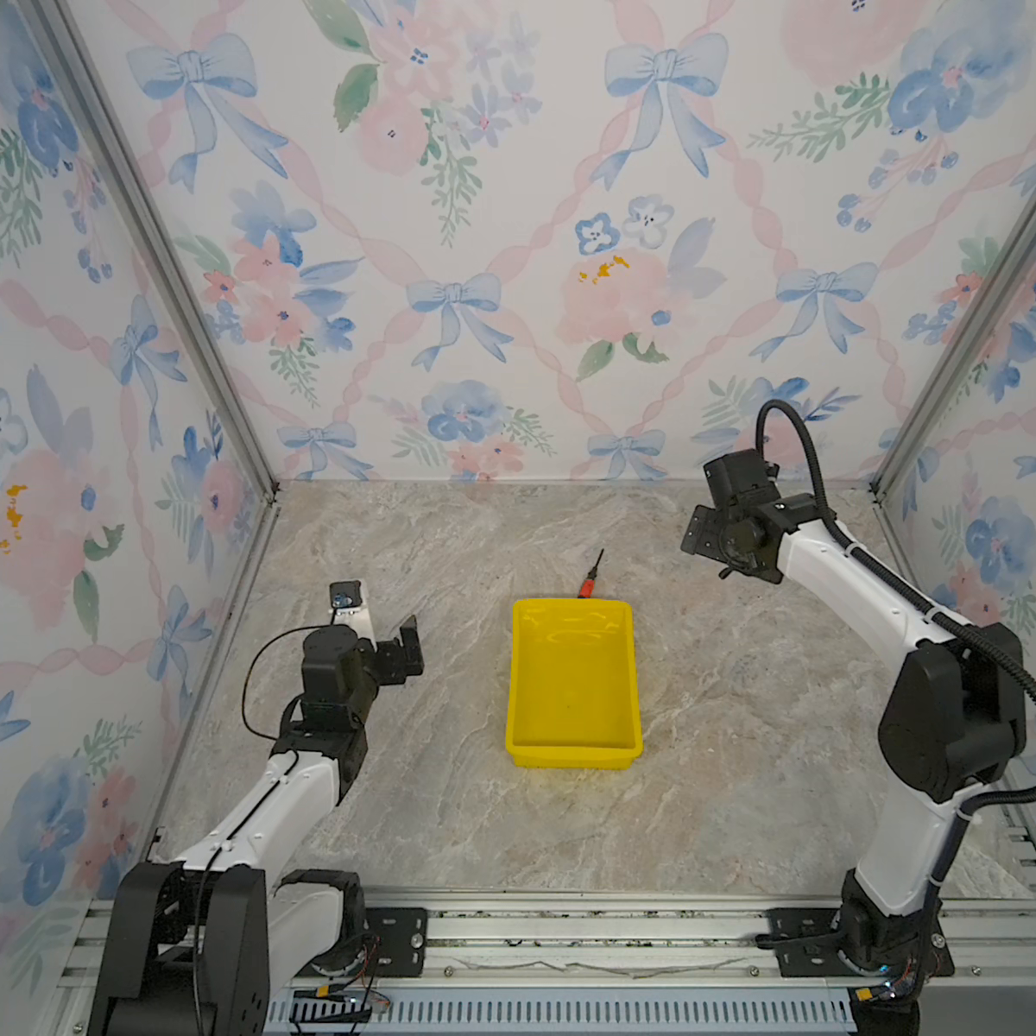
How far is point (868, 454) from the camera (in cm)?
121.9
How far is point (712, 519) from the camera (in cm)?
85.1
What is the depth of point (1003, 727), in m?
0.52
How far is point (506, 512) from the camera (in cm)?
118.8
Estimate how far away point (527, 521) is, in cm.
117.4
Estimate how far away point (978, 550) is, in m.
1.00
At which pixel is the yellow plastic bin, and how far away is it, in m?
(573, 695), 0.955 m
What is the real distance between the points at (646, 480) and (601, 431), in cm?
15.4
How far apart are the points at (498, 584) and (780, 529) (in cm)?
54.5
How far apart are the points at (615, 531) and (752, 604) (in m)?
0.27
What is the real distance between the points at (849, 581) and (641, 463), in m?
0.69
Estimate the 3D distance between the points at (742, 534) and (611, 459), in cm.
56.1
